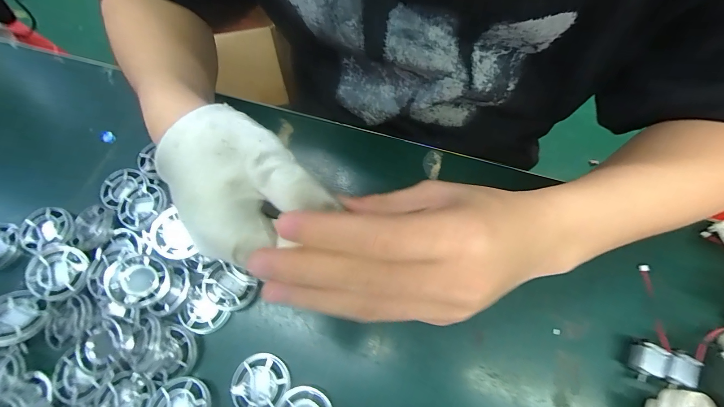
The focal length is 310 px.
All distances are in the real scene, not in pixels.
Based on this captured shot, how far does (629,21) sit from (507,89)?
9.8 cm

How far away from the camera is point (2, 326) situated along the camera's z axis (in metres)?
0.23

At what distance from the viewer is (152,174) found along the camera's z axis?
0.28 meters

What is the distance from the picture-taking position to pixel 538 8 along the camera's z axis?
0.731 feet

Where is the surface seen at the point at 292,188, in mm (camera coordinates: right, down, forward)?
(-36, -8, 158)

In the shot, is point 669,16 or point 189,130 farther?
point 669,16

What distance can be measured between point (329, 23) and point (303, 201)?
0.566ft

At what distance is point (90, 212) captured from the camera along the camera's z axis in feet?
0.86

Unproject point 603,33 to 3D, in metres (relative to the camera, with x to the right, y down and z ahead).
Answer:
(0.178, -0.125, 0.227)

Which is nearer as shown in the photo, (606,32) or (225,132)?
(225,132)

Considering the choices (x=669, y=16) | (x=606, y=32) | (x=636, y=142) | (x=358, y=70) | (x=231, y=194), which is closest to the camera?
(x=231, y=194)

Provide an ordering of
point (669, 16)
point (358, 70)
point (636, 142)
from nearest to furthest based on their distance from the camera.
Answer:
point (669, 16) < point (636, 142) < point (358, 70)

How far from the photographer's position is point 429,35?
10.58 inches

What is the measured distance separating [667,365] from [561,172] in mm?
453

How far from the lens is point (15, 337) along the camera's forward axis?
0.730 ft

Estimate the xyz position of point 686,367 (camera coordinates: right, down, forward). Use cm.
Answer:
(22.6, 11.4, 21.5)

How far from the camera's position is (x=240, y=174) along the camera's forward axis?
0.16 m

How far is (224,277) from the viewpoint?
0.24 meters

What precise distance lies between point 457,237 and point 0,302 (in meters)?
0.34

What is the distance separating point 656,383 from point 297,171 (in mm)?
288

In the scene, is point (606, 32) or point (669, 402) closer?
point (669, 402)

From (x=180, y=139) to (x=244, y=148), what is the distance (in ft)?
0.13

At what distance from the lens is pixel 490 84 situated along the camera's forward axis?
28.8cm
